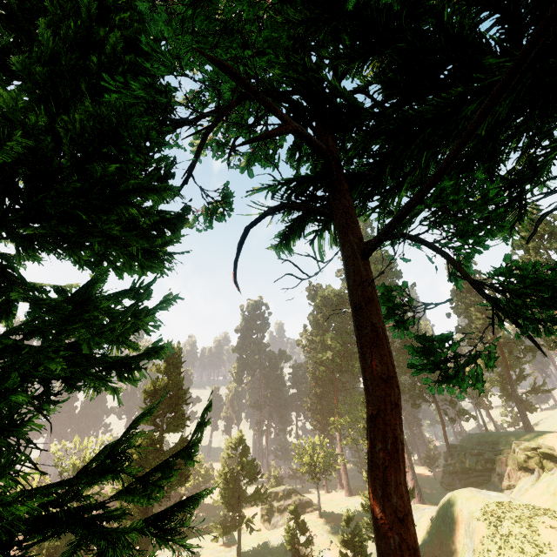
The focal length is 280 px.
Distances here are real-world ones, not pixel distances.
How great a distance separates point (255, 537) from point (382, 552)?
50.0 m

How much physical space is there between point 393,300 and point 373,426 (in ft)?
10.6

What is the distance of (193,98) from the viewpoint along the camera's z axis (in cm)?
1009

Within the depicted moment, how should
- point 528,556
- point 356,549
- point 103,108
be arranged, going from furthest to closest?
point 356,549 > point 528,556 > point 103,108

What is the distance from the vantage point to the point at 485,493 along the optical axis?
28422 millimetres

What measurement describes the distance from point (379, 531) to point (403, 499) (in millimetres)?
525

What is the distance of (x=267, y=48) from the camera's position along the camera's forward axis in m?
6.19

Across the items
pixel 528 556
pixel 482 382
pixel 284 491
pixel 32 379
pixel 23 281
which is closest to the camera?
pixel 32 379

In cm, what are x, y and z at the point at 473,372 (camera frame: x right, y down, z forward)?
(380, 184, 543)

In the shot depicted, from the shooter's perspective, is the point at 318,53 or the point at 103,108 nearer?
the point at 103,108

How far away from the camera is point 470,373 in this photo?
5.49 m

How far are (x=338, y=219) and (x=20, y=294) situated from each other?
5.91 meters

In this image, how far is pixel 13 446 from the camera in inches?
70.2

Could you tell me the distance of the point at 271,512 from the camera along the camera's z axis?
43281 millimetres

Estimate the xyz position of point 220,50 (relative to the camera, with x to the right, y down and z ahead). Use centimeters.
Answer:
(-87, -340, 416)

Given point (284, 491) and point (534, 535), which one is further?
point (284, 491)

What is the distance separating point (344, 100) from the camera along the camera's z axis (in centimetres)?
626

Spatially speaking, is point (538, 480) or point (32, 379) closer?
point (32, 379)

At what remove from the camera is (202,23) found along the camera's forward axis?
5008 millimetres

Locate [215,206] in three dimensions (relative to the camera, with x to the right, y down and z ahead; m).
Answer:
(-1.65, -1.87, 7.27)

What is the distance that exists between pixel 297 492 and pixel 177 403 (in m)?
32.6

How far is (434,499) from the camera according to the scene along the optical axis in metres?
45.4

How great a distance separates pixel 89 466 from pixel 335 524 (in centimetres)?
4600
